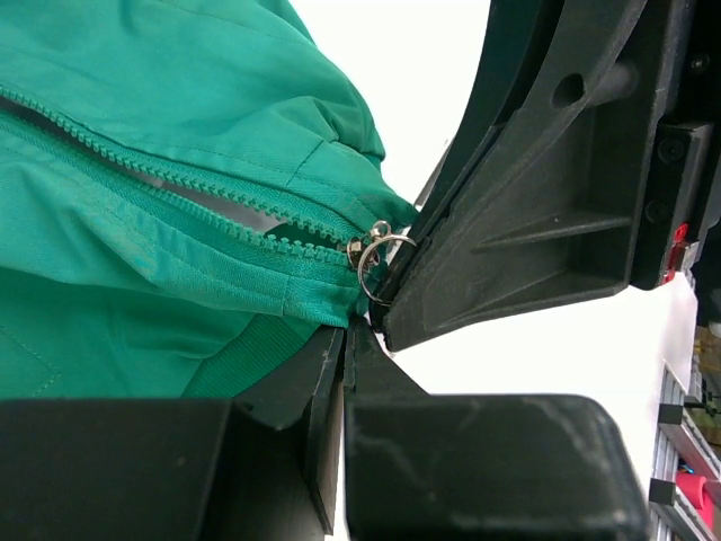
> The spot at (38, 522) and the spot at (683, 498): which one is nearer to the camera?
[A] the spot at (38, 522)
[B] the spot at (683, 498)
A
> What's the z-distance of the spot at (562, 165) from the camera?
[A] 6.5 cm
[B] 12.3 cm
B
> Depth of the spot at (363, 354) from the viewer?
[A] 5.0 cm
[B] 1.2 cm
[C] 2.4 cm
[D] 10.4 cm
D
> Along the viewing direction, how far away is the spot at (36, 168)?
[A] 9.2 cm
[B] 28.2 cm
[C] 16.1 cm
C
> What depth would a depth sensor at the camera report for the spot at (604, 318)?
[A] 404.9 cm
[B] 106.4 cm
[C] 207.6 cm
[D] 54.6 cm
D
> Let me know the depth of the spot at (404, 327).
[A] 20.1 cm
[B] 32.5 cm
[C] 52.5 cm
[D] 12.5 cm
D
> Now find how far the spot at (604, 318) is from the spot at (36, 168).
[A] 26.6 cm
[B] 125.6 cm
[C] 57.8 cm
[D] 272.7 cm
C
